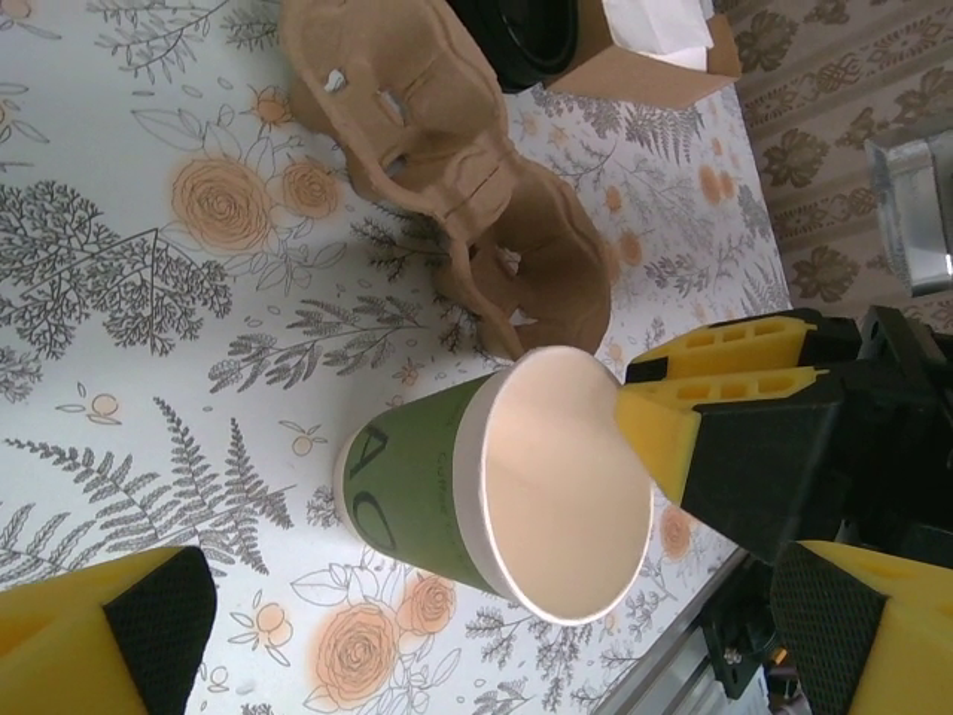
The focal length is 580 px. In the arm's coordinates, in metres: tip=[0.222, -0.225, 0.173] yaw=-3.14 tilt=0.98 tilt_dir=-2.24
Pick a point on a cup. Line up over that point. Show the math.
Cup: at (533, 529)
Where the gripper would land: (191, 540)
Offset right in the picture: about 0.100 m
Offset up in the picture: about 0.003 m
Picture right, in the arm's axes = (cos(yaw), sin(yaw)) = (cos(-3.14), sin(-3.14)) = (-1.000, -0.002)
Picture up, in the arm's axes = (-sin(yaw), cos(yaw)) = (0.002, -1.000)
Move = offset right * picture right + offset up * picture up = 0.100 * (-1.000, -0.002) + 0.003 * (0.002, -1.000) = (-0.100, -0.003) m
Goal = tip + move = (0.222, -0.225) + (-0.100, -0.003) = (0.122, -0.228) m
Length of the move = sqrt((-0.100)^2 + (-0.003)^2) = 0.100 m
Lined up before the move (within 0.02 m)? 0.100 >= 0.02, so no
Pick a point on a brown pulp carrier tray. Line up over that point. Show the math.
Brown pulp carrier tray: at (395, 81)
Where the gripper would land: (191, 540)
Offset right in the picture: about 0.067 m
Offset up in the picture: about 0.222 m
Picture right, in the arm's axes = (cos(yaw), sin(yaw)) = (cos(-3.14), sin(-3.14)) = (-1.000, -0.002)
Picture up, in the arm's axes = (-sin(yaw), cos(yaw)) = (0.002, -1.000)
Move = offset right * picture right + offset up * picture up = 0.067 * (-1.000, -0.002) + 0.222 * (0.002, -1.000) = (-0.067, -0.222) m
Goal = tip + move = (0.222, -0.225) + (-0.067, -0.222) = (0.155, -0.447) m
Length of the move = sqrt((-0.067)^2 + (-0.222)^2) = 0.232 m
Lined up before the move (within 0.02 m)? 0.232 >= 0.02, so no
